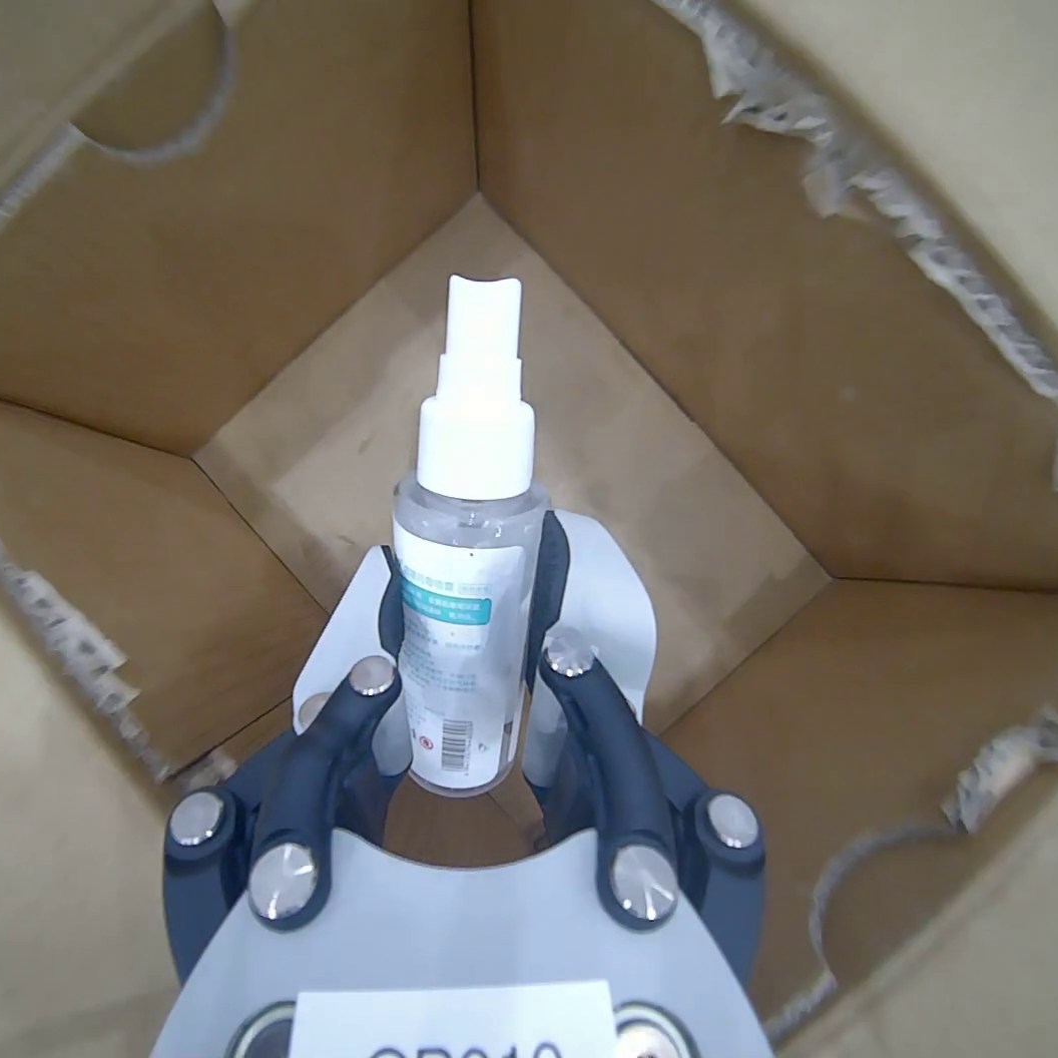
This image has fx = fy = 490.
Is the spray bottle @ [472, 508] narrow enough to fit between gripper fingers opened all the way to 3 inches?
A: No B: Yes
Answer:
B
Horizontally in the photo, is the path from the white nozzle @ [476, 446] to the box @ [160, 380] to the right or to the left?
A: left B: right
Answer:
A
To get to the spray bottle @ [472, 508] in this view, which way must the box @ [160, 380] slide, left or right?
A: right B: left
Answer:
A
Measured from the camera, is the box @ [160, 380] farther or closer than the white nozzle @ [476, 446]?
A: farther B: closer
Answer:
A
